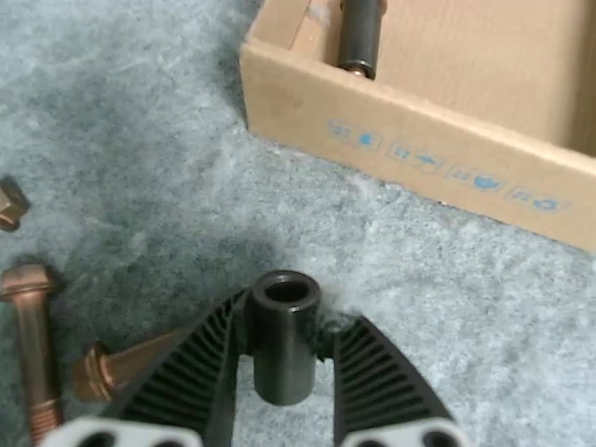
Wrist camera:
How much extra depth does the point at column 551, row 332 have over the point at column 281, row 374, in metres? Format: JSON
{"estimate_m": 0.044}
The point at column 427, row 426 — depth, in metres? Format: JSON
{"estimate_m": 0.075}
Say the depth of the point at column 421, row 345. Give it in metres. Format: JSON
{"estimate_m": 0.155}
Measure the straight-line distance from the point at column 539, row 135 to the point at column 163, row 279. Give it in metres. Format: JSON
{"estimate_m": 0.170}
